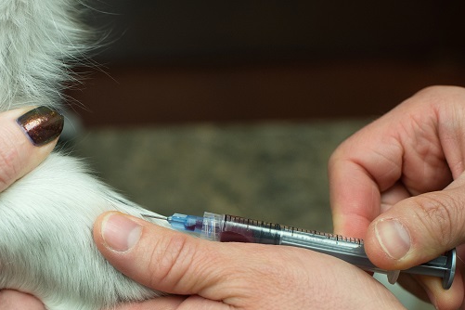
dist the syringe at (303, 239) to pixel (405, 119):
8 cm
real distance pixel (66, 262) to pixel (38, 129):
4 cm
distance from camera to the syringe at (303, 239):
34 cm
